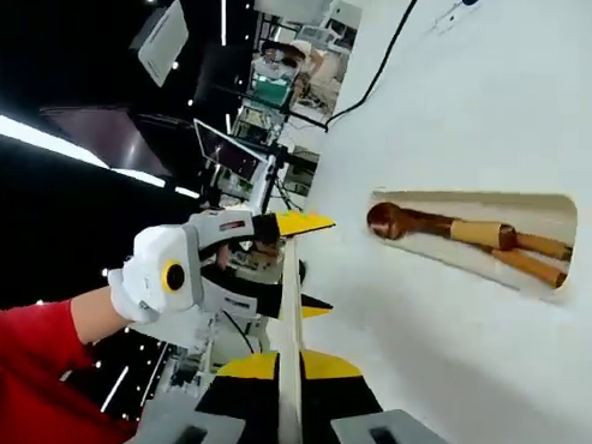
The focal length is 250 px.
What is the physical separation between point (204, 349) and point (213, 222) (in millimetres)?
3840

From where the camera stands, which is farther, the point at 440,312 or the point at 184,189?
the point at 184,189

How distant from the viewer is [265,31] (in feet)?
15.56

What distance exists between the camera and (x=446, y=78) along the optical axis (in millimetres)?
235

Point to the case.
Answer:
(531, 214)

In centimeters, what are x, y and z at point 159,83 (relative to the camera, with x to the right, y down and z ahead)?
(-185.1, -196.1, 276.5)

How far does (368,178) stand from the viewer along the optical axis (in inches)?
14.74

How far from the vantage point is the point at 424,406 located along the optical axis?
0.14 meters

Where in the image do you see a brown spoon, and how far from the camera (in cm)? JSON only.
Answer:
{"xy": [413, 221], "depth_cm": 22.0}

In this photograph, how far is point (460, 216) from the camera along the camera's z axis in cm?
16.8

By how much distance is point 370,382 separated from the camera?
20.8cm

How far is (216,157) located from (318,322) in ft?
2.45

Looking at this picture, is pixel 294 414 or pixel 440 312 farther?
pixel 440 312

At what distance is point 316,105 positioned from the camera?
2.20m

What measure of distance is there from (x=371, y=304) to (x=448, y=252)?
113mm

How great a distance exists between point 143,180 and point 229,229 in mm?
4292

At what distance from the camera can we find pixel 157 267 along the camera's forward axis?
16.4cm

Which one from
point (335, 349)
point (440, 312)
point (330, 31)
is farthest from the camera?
point (330, 31)

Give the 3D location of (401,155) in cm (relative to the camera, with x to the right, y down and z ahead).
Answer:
(13.6, -8.7, 30.1)

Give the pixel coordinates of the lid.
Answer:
[293,355]
